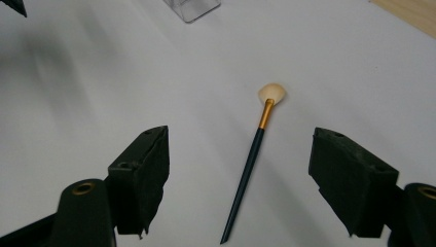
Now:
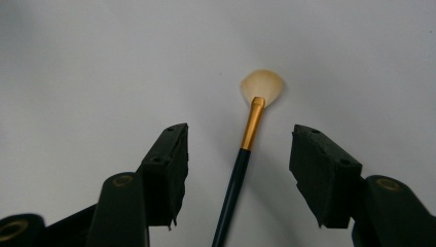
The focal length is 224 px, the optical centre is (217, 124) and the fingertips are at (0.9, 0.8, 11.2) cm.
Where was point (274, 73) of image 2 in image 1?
[279, 85]
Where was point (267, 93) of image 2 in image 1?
[275, 96]
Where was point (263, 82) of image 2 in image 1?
[273, 90]
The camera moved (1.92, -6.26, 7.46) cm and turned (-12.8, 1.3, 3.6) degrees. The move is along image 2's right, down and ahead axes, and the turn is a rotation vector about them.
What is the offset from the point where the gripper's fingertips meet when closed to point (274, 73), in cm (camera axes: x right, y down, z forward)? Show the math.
In image 1: (279, 85)
Lens distortion: small
With the camera's turn undone = (279, 85) rotated by (12.8, -1.3, -3.6) degrees = (273, 27)
Shift in y = 27 - 73 = -46 px
Pixels from centre = 27 - 124 = -97 px
Depth = (focal length × move down - pixels from centre × move ahead) / shift = (224 × (-6.26) - (-97) × 7.46) / (-46) = (-1402.24 - (-723.62)) / (-46) = -678.62 / (-46) = 14.8 cm
Right of the camera = (x - centre x) × depth / focal length = (274 - 217) × 14.8 / 224 = 3.8 cm
Down from the camera = (y - centre y) × depth / focal length = (73 - 124) × 14.8 / 224 = -3.4 cm
From the fingertips = (right, down, depth) - fingertips = (3.8, -3.4, 14.8) - (0.9, 0.8, 11.2) = (2.9, -4.2, 3.6) cm
Between the fingers? no
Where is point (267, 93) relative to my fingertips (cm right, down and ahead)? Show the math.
In image 1: (275, 96)
Lens distortion: small
With the camera's turn undone = (275, 96) rotated by (12.8, -1.3, -3.6) degrees = (269, 39)
Shift in y = 39 - 93 = -54 px
Pixels from centre = 39 - 124 = -85 px
Depth = (focal length × move down - pixels from centre × move ahead) / shift = (224 × (-6.26) - (-85) × 7.46) / (-54) = (-1402.24 - (-634.1)) / (-54) = -768.14 / (-54) = 14.2 cm
Right of the camera = (x - centre x) × depth / focal length = (267 - 217) × 14.2 / 224 = 3.2 cm
Down from the camera = (y - centre y) × depth / focal length = (93 - 124) × 14.2 / 224 = -2.0 cm
From the fingertips = (right, down, depth) - fingertips = (3.2, -2.0, 14.2) - (0.9, 0.8, 11.2) = (2.3, -2.8, 3.0) cm
Between the fingers? no
